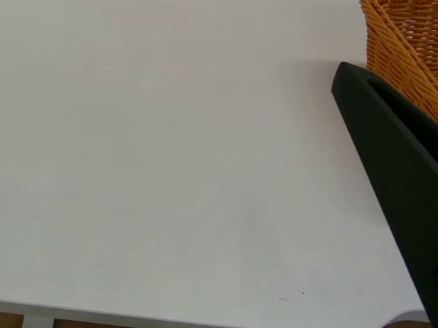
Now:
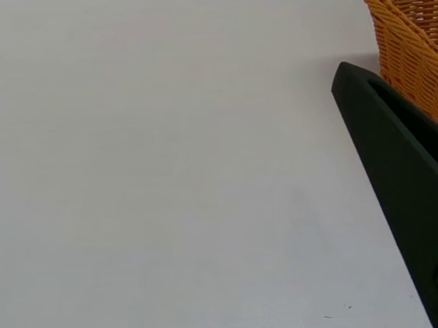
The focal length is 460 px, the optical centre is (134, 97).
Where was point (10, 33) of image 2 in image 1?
out of view
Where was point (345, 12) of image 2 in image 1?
[340, 19]
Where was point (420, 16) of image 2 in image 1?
[410, 35]
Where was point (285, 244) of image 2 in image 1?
[252, 228]
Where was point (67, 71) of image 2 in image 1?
[64, 32]
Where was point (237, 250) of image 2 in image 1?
[207, 228]
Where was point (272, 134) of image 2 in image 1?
[254, 124]
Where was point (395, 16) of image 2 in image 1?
[390, 30]
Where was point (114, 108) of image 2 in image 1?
[105, 75]
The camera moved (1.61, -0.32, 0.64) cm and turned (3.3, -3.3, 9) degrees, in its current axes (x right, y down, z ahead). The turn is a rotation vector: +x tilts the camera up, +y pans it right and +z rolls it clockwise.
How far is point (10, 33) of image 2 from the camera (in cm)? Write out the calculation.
Same point in image 1: out of view, so can't triangulate
Depth by eye ~ 55.2 cm
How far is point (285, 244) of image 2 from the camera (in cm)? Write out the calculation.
Same point in image 1: (252, 228)
Lens distortion: small
Corrected for the turn = (252, 228) rotated by (-3.3, 3.3, -9) degrees = (305, 237)
Shift in x = 305 - 285 = 20 px
Pixels from centre = 305 - 134 = 171 px
Depth = (focal length * move right - pixels from centre * move ahead) / shift = (460 * 1.61 - 171 * 0.64) / 20 = (740.6 - 109.44) / 20 = 631.16 / 20 = 31.6 cm
